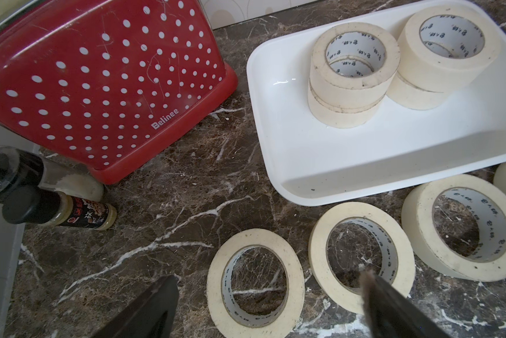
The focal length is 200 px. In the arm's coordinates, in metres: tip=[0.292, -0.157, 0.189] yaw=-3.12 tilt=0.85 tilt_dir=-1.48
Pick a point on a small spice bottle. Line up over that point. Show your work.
Small spice bottle: pixel (54, 201)
Spot straight below the gripper: (281, 267)
Gap right in the image ≈ -0.264 m
Gap up in the image ≈ 0.070 m
Image right, in the arm's axes = (cos(yaw), sin(yaw)) = (cos(-3.12), sin(-3.12)) = (-1.000, -0.022)
Image up, in the arm's axes = (-sin(yaw), cos(yaw)) = (0.022, -1.000)
Move = gap right · image right + gap up · image up = -0.264 · (-1.000, -0.022) + 0.070 · (0.022, -1.000) = (0.266, -0.064) m
Goal = tip + move = (0.292, -0.157) + (0.266, -0.064) = (0.558, -0.221) m
Length of the move = √(0.266² + (-0.064)²) = 0.274 m
Already lined up (within 0.02 m)? 0.274 ≥ 0.02, so no
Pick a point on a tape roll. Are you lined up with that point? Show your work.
Tape roll: pixel (497, 257)
Spot straight below the gripper: (281, 267)
Gap right in the image ≈ 0.238 m
Gap up in the image ≈ 0.009 m
Image right, in the arm's axes = (cos(yaw), sin(yaw)) = (cos(-3.12), sin(-3.12)) = (-1.000, -0.022)
Image up, in the arm's axes = (-sin(yaw), cos(yaw)) = (0.022, -1.000)
Move = gap right · image right + gap up · image up = 0.238 · (-1.000, -0.022) + 0.009 · (0.022, -1.000) = (-0.238, -0.014) m
Goal = tip + move = (0.292, -0.157) + (-0.238, -0.014) = (0.054, -0.171) m
Length of the move = √((-0.238)² + (-0.014)²) = 0.238 m
Lined up (within 0.02 m)? 0.238 ≥ 0.02, so no
